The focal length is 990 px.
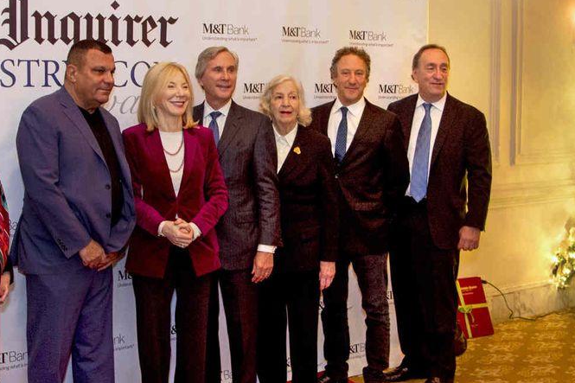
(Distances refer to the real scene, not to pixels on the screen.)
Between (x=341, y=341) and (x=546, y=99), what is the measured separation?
324cm

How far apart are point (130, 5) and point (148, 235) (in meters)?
1.17

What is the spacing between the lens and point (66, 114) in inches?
160

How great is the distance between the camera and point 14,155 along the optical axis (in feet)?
14.2

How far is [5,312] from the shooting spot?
4348 mm

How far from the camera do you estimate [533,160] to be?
7.45 m

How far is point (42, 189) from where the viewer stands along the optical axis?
3.98 metres

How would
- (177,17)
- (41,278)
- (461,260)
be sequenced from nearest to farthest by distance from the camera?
(41,278) < (177,17) < (461,260)

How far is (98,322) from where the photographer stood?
168 inches

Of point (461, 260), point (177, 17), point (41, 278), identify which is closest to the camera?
point (41, 278)

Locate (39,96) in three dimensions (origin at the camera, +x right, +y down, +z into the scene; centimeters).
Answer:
(-111, -43, 439)

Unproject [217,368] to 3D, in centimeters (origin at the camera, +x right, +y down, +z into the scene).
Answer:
(-34, 86, 478)

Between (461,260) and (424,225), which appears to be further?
(461,260)

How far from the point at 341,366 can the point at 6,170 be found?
205 centimetres

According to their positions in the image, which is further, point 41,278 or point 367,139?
point 367,139

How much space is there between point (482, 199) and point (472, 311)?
1443 mm

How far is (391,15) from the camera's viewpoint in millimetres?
5785

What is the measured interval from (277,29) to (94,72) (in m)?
1.47

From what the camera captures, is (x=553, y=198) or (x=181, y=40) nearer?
(x=181, y=40)

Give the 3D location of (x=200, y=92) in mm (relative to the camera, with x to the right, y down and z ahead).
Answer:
(-436, -495, 4940)

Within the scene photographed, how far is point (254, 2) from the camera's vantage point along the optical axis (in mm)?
5162

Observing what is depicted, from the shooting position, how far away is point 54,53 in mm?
4425

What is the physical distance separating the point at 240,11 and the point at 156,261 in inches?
61.0
